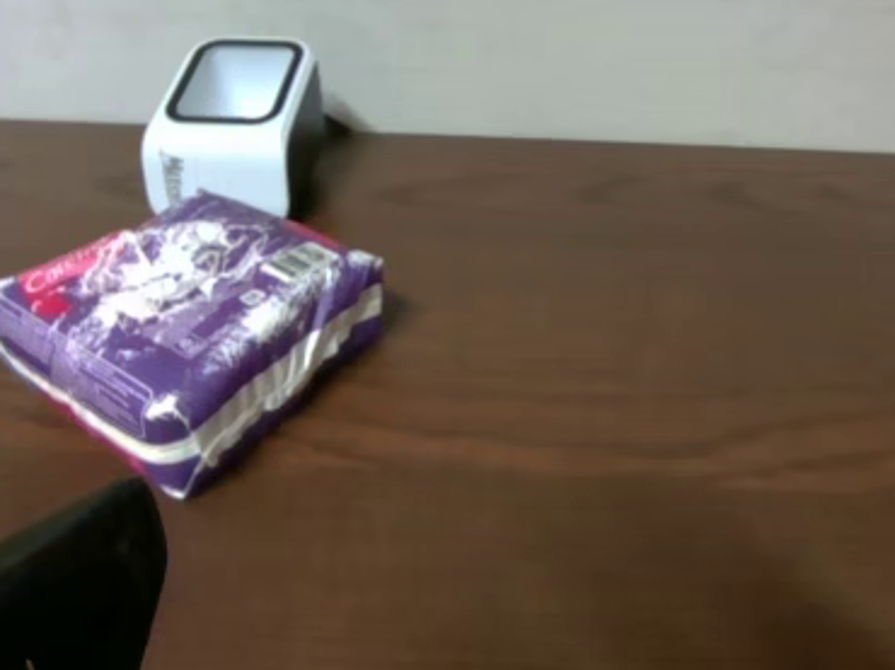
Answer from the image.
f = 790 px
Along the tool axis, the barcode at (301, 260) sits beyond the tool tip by 24 cm.
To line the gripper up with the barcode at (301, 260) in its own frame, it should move 11 cm left and 7 cm down.
